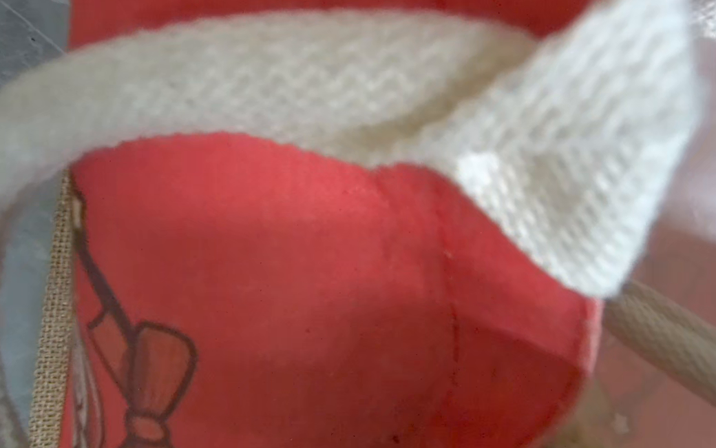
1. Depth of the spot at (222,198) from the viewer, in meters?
About 0.079 meters.
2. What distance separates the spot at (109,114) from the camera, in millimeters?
About 71 millimeters.
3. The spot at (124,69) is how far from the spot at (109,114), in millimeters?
About 7 millimeters.
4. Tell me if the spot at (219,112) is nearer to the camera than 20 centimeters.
Yes.
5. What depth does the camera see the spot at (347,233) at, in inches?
About 3.2 inches.
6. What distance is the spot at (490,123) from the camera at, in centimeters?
About 5.0 centimeters.
